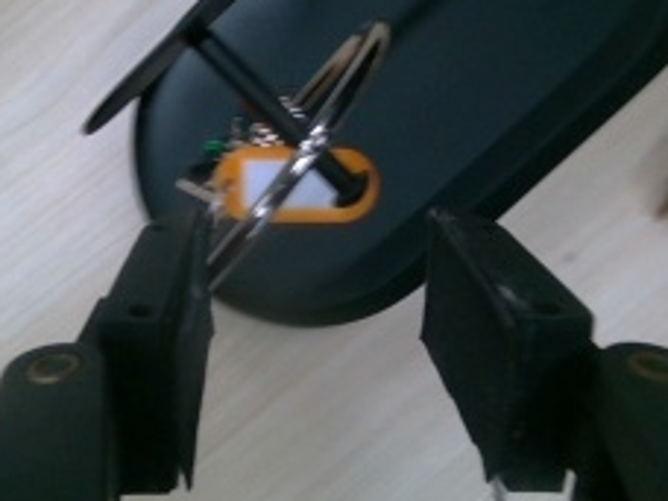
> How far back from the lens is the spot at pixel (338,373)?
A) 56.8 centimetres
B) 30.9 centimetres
B
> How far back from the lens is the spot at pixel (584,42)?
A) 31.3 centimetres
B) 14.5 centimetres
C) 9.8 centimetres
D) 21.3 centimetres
A
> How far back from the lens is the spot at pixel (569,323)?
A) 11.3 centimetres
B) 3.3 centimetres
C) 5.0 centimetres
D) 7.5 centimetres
D
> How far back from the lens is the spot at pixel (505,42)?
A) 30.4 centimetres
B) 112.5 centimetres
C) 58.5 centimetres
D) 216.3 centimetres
A
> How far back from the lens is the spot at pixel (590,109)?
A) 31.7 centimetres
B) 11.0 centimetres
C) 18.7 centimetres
A
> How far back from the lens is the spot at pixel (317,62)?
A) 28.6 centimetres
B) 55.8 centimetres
A
